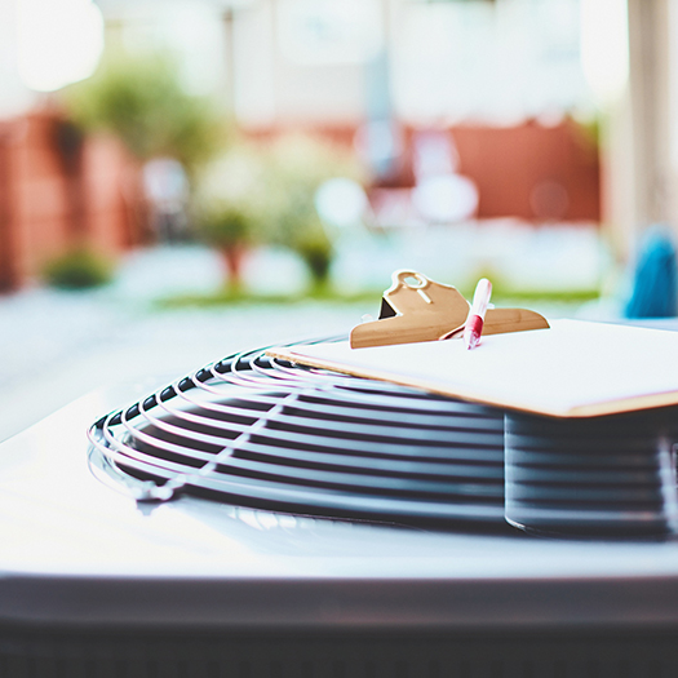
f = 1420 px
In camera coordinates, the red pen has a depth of 104.8 cm.
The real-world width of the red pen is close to 1.2 cm.
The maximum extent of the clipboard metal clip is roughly 14.4 cm.
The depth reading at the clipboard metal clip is 106.6 cm.
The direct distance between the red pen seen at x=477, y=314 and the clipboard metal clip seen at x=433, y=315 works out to 3.6 cm.
